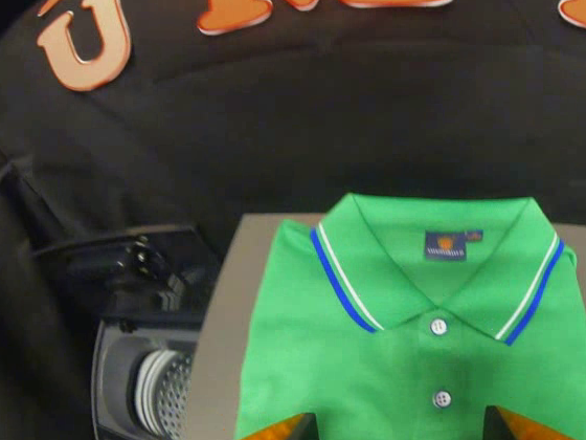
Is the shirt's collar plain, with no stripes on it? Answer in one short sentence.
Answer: No, the collar has stripes along its edges.
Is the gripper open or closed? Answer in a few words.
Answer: It is open.
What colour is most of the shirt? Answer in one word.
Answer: Green
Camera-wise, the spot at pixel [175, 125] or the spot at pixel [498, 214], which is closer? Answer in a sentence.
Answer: Comparing the spot at pixel [175, 125] and the spot at pixel [498, 214], the smaller distance from the camera belongs to the spot at pixel [498, 214].
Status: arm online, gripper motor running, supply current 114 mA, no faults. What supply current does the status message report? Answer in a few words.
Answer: 114 mA
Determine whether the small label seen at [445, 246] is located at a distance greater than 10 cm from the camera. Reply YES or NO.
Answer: YES
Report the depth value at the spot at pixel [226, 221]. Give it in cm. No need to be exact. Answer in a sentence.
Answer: The spot at pixel [226, 221] appears at a camera distance of 89 cm.
